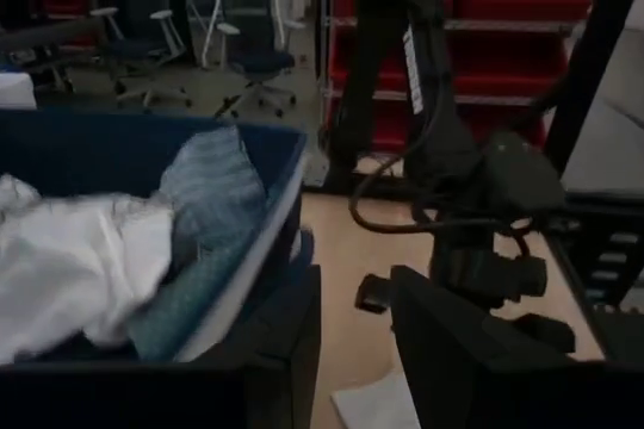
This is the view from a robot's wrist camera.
Question: With 6cm more along my pointing direction, would I still be short of the white cloth at column 53, row 263?
Answer: Yes.

Question: Would you need to slide right to line up with the white cloth at column 53, row 263?
Answer: No.

